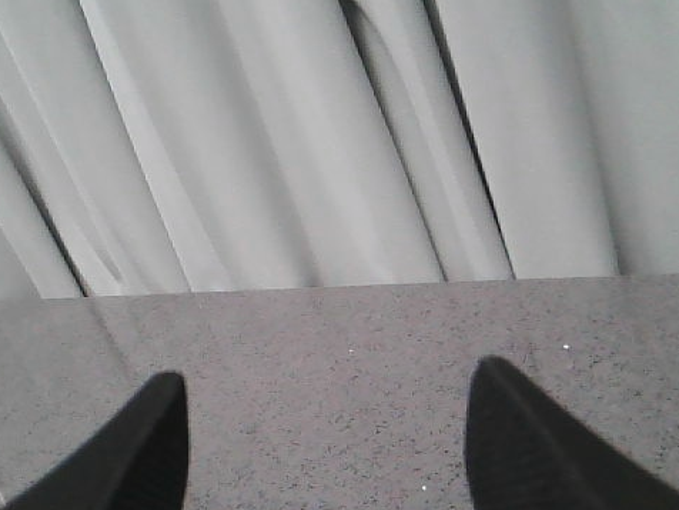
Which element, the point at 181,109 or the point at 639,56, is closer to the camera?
the point at 639,56

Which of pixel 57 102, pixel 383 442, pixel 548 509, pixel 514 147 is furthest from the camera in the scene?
pixel 57 102

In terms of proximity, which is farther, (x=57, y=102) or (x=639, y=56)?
(x=57, y=102)

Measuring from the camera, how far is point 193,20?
720 mm

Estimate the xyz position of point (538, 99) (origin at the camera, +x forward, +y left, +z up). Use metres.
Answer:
(0.595, -0.170, 0.133)

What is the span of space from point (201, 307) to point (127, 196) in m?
0.174

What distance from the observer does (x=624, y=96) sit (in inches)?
22.79

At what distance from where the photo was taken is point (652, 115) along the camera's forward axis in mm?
573

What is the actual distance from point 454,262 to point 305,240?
18.8cm

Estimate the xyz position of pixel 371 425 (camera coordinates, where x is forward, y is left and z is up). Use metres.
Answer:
(0.558, -0.025, -0.133)

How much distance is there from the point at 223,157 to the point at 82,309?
37.5 centimetres

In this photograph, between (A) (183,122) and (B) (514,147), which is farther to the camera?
(A) (183,122)

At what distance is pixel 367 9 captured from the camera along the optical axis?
0.626m

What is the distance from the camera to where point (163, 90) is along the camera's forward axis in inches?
29.87

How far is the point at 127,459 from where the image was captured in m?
0.085

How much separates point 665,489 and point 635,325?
1.728 ft

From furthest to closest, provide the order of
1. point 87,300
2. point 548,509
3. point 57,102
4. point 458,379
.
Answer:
point 87,300 → point 57,102 → point 458,379 → point 548,509

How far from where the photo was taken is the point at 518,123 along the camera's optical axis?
2.004ft

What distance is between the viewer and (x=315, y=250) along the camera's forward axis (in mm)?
814

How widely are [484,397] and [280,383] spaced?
56.5cm

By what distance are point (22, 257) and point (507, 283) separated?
75.1cm

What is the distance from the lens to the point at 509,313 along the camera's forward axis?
63.7 centimetres

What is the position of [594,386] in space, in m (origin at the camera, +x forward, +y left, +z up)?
(0.516, -0.184, -0.095)
